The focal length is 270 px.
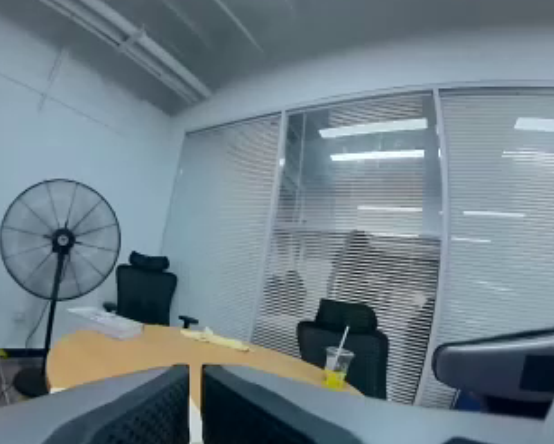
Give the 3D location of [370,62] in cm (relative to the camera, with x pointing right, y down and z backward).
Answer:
(74.4, -116.2, -192.5)

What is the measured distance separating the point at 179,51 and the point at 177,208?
5.794 feet

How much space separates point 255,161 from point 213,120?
2.379ft

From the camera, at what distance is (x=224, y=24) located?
247.3 centimetres

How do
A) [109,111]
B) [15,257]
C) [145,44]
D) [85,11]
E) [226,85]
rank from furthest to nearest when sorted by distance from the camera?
[226,85]
[109,111]
[145,44]
[85,11]
[15,257]

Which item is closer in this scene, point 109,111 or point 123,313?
point 123,313

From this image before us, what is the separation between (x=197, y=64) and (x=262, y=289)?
8.476ft

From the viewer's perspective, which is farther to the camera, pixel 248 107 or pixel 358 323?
pixel 248 107

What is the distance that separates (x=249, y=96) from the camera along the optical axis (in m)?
2.361

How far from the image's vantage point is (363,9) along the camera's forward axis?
2041 millimetres

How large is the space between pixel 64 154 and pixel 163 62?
1.189 metres

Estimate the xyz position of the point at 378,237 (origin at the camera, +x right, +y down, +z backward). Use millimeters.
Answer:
(606, 88, -1673)

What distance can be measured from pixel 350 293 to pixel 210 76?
2.479m

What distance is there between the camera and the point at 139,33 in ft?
5.598

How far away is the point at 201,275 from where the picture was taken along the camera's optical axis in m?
2.095

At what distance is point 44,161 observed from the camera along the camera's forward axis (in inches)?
60.91

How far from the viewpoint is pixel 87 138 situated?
1881 millimetres

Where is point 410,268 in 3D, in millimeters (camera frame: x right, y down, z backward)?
(762, 250, -1553)

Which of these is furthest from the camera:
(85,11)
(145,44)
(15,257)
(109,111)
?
(109,111)

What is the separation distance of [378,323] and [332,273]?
0.397 metres

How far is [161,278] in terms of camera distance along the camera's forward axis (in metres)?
2.038

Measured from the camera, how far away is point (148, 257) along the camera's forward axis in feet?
6.750
